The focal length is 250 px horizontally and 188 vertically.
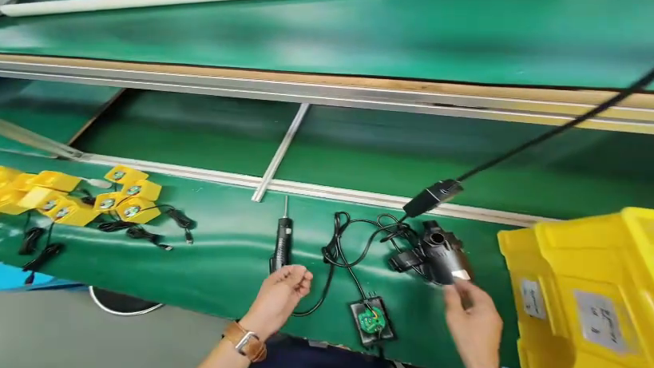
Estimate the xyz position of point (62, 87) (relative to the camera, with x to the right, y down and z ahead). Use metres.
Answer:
(-0.931, -0.446, 0.772)

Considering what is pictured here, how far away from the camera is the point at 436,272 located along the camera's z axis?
0.58 metres

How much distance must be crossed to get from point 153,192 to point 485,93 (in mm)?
831

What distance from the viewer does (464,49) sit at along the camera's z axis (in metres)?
0.41

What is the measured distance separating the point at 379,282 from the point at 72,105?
1.24 meters

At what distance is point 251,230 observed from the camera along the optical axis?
713mm

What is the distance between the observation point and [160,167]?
782 mm

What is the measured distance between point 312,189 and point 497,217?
1.615ft

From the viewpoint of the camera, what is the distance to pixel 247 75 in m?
0.26

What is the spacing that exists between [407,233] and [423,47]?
1.683ft

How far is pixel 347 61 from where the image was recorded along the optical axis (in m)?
0.44

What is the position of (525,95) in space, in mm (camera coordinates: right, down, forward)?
(208, -123, 256)

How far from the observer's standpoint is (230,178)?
0.77 metres

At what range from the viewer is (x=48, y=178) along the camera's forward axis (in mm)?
726

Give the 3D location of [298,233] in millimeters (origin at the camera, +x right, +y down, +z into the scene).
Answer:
(-76, 169, 690)

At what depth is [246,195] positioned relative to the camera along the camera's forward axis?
750mm

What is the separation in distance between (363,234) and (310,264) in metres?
0.16
